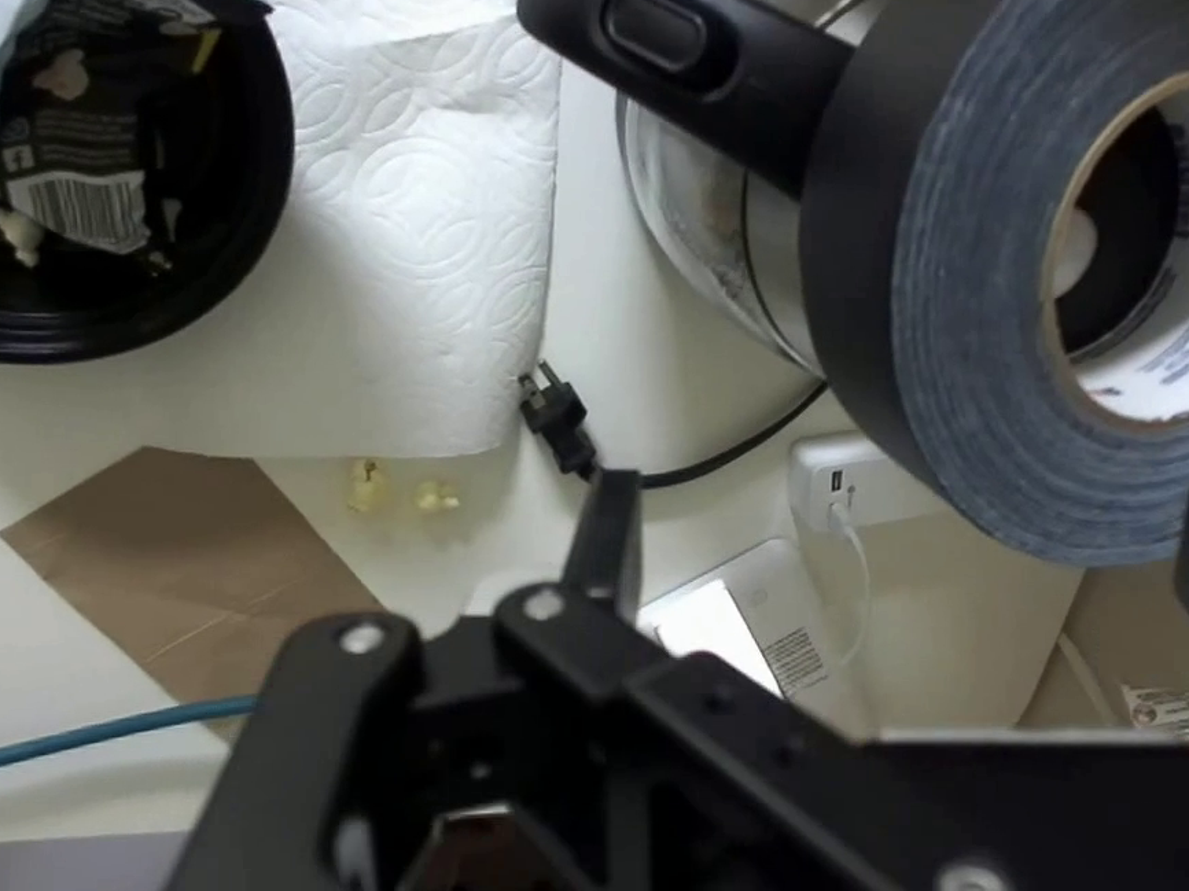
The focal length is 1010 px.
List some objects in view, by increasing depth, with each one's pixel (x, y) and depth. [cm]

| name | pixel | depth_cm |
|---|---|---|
| brown cardboard piece | [198, 569] | 48.0 |
| popcorn piece | [431, 497] | 48.7 |
| white power adapter | [849, 470] | 53.2 |

